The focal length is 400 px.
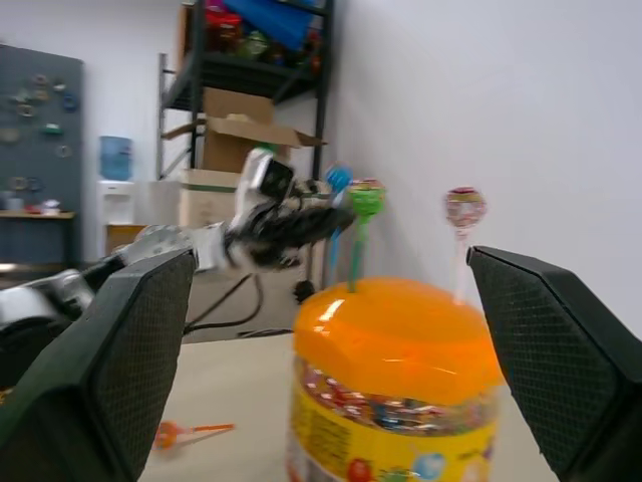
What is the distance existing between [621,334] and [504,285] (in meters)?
0.026

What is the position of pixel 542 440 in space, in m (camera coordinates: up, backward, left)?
(-0.037, -0.073, -0.042)

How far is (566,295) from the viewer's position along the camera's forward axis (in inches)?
2.69

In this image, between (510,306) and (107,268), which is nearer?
(510,306)

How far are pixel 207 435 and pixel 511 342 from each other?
0.439 metres

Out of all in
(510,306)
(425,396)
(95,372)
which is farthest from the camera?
(425,396)

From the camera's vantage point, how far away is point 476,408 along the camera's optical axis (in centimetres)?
22.5

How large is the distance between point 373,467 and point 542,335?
0.195 m

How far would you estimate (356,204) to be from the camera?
0.264m

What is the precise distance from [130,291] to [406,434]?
0.667ft

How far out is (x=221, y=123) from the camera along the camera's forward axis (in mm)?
1000

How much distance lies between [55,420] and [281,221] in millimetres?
332

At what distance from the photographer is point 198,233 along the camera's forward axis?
426mm

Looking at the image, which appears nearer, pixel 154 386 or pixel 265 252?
pixel 154 386

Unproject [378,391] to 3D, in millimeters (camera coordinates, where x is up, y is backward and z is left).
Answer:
(-87, -228, -36)

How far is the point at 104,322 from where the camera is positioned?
63 mm

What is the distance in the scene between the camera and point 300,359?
0.882ft

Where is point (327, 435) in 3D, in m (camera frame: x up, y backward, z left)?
(-0.120, -0.243, -0.007)

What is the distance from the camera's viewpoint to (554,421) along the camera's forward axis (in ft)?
0.225

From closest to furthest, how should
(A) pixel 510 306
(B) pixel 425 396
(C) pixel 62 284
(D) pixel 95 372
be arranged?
(D) pixel 95 372 → (A) pixel 510 306 → (B) pixel 425 396 → (C) pixel 62 284

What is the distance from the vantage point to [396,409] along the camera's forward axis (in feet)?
0.738

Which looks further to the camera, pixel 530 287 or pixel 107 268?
pixel 107 268
